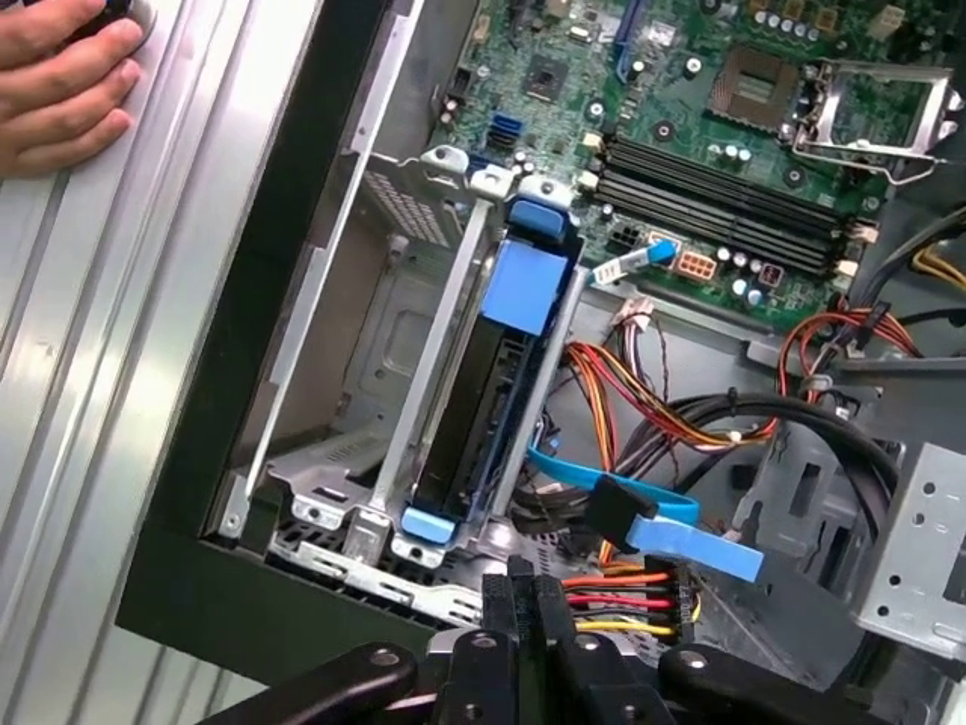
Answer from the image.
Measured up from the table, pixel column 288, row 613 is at 172 millimeters.
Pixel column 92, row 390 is 0 millimeters above the table.
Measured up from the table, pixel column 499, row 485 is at 146 millimeters.
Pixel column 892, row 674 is 138 millimeters above the table.
